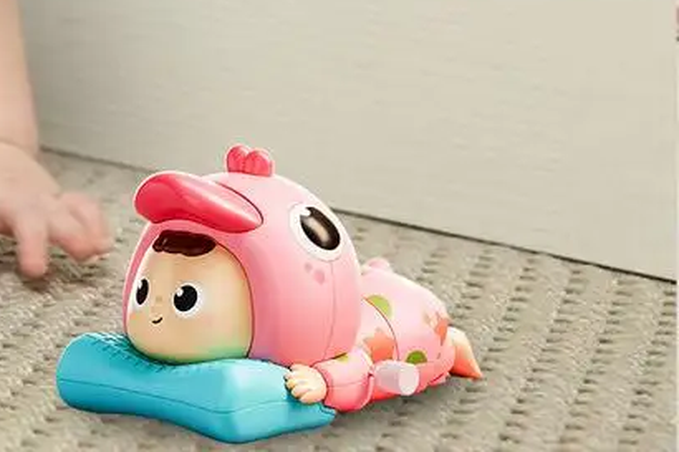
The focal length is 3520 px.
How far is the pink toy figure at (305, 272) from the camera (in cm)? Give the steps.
Endpoints: (128, 265), (481, 371)
Real size ~ 9.7 cm
Apparent size = sqrt((481 - 128)**2 + (371 - 265)**2) = 369 px
Distance from the camera = focal length * real size / apparent size = 3520 * 9.7 / 369 = 92.5 cm
